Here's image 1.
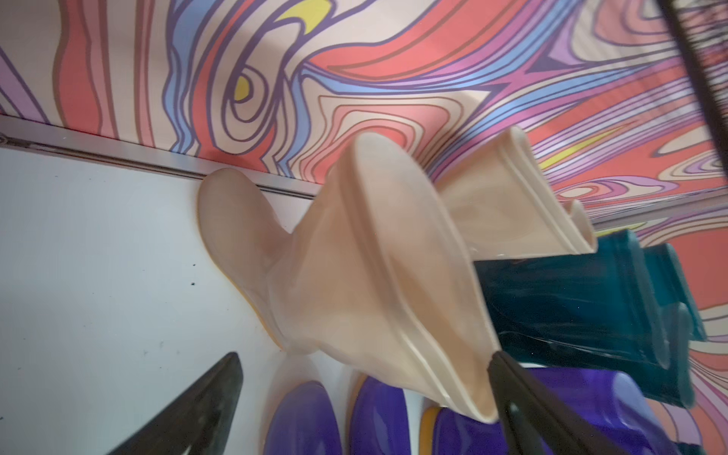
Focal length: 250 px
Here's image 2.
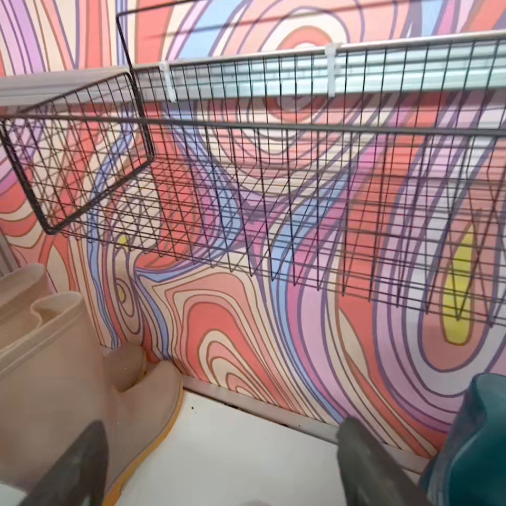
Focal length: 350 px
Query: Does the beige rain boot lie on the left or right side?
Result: left
